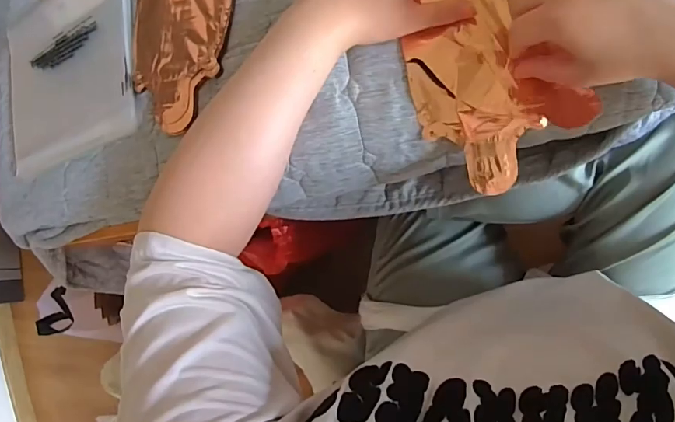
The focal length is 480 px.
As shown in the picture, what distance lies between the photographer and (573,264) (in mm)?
504

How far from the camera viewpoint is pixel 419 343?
37.1 cm

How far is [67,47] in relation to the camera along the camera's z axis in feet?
1.483

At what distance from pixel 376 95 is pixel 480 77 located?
3.36 inches

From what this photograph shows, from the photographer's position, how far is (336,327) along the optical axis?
693 millimetres

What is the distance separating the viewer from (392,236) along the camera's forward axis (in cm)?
61.2

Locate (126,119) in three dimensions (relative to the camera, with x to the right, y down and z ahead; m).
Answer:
(-0.206, -0.083, 0.428)

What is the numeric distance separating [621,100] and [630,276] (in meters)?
0.214

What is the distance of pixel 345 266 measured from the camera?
1186 millimetres

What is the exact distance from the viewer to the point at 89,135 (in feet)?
1.447

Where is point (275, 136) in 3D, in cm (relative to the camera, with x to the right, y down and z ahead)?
(-4.8, -5.7, 36.4)

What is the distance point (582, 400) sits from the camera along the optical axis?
270mm

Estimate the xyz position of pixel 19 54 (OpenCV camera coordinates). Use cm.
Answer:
(-40.2, -17.8, 47.5)

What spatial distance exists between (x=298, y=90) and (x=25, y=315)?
1508 millimetres

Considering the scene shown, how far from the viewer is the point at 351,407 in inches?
11.63

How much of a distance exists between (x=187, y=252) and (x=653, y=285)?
468 mm
